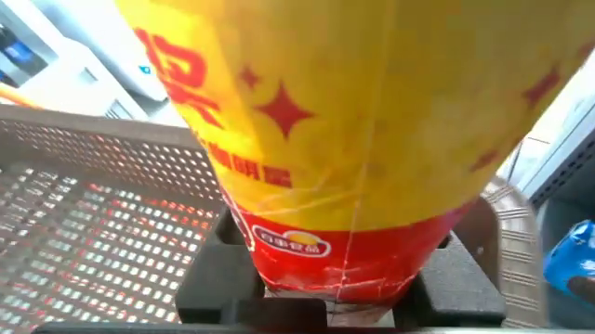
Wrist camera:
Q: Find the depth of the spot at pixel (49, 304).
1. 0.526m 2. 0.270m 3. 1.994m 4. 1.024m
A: 2. 0.270m
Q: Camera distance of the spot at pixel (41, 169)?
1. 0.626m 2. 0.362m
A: 2. 0.362m
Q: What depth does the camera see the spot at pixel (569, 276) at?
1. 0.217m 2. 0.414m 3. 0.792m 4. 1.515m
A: 2. 0.414m
